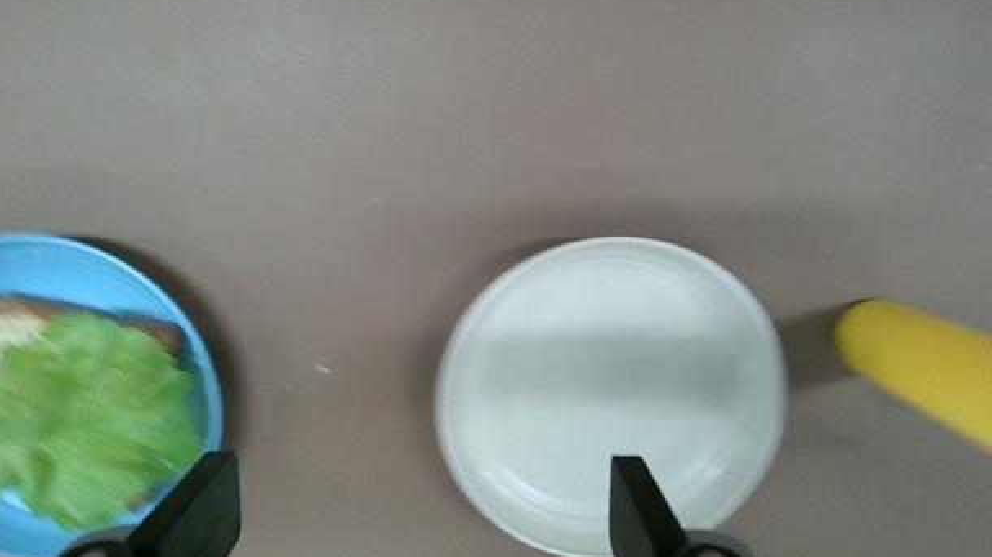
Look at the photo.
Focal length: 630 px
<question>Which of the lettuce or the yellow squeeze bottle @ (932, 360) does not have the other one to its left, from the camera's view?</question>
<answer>The lettuce.</answer>
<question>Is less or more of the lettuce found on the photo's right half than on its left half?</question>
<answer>Less.</answer>
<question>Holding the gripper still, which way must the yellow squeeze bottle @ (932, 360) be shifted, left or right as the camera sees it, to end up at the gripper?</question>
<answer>Left.</answer>
